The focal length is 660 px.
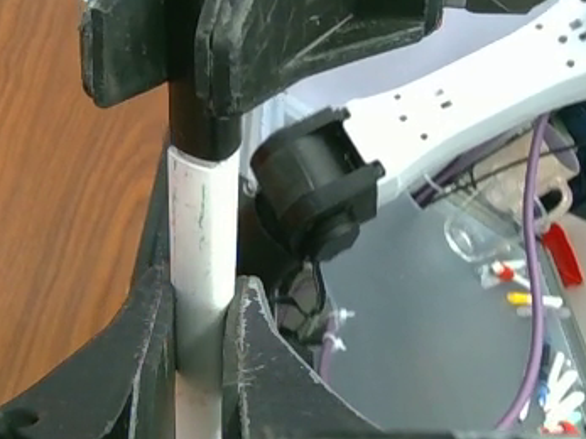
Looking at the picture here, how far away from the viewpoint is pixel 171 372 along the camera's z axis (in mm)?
121

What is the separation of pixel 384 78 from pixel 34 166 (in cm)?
43.7

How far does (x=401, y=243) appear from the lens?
73.5 cm

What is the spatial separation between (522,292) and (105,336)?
814 mm

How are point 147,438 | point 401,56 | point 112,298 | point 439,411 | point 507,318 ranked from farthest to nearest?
point 507,318 > point 401,56 > point 439,411 > point 112,298 > point 147,438

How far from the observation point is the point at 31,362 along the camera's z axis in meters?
0.374

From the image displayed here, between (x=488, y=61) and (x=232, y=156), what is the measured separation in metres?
0.380

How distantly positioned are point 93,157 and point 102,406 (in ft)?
1.488

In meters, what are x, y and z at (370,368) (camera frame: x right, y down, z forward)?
(0.065, 0.126, 0.573)

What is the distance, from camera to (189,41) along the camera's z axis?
100 millimetres

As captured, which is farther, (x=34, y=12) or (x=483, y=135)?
(x=34, y=12)

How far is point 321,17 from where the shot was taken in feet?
0.385

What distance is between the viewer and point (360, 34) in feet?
0.433

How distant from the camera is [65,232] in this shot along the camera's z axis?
1.456 feet

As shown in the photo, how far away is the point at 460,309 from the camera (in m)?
0.735

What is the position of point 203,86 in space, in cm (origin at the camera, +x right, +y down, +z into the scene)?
(-1.2, -1.8, 8.9)

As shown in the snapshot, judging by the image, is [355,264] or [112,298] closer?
[112,298]

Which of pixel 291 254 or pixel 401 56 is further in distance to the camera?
pixel 401 56

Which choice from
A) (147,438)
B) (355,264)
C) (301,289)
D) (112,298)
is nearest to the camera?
(147,438)

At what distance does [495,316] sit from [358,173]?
1.370 feet

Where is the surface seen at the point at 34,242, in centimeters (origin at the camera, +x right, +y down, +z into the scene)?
(-17.0, 1.5, 42.3)

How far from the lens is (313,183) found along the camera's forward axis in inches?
17.03

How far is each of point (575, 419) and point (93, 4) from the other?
0.764 meters
